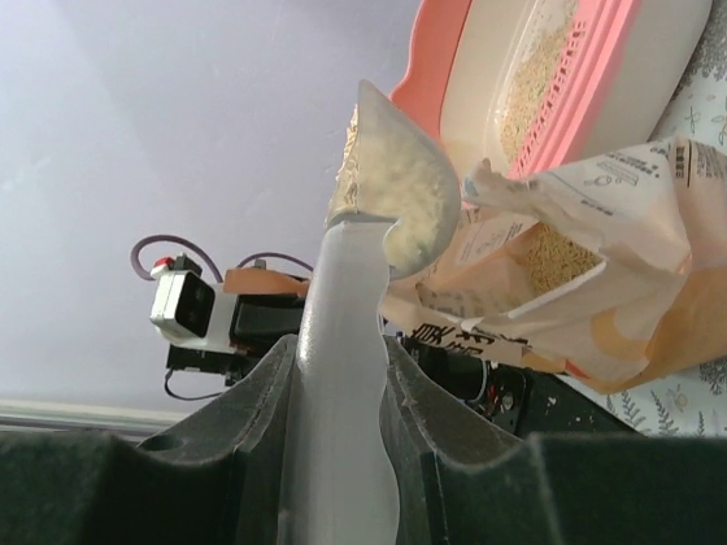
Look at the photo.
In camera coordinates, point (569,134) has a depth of 38 centimeters.
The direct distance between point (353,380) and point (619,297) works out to 17 centimeters.
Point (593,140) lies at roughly 38 centimeters from the camera.
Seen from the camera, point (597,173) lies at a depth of 27 centimeters.
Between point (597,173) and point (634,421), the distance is 22 centimeters.
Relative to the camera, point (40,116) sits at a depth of 79 centimeters.
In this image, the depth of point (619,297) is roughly 24 centimeters.
